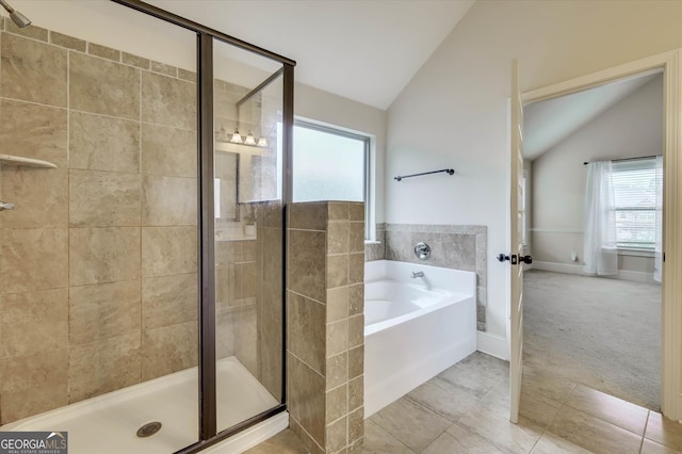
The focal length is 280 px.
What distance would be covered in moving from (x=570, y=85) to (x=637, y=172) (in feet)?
14.6

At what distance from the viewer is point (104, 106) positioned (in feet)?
5.55

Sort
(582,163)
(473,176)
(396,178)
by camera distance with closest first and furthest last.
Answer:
(473,176) → (396,178) → (582,163)

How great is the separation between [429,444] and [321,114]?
255 cm

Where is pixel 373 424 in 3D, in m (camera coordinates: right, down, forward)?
(0.18, 1.10, 1.57)

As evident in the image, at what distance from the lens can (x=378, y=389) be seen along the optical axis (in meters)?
1.69

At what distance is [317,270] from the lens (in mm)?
1357

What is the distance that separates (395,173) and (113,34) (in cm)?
246

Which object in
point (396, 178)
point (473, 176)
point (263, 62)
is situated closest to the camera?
point (263, 62)

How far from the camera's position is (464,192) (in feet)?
8.23

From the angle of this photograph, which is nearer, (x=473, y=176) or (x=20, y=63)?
(x=20, y=63)

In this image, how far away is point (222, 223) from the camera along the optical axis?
151cm

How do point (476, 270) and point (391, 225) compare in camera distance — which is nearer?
point (476, 270)

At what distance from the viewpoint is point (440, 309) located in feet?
6.89

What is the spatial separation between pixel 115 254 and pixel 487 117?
113 inches

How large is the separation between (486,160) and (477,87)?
24.7 inches

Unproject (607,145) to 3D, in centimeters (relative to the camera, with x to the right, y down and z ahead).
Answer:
(465, -142, 495)

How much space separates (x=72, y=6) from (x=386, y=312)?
305 centimetres

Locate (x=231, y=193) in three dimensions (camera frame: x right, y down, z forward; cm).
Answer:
(-62, -19, 162)

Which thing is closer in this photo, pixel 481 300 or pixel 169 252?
pixel 169 252

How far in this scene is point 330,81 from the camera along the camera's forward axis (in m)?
2.60

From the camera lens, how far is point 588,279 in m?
4.97

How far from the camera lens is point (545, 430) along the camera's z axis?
1512 mm
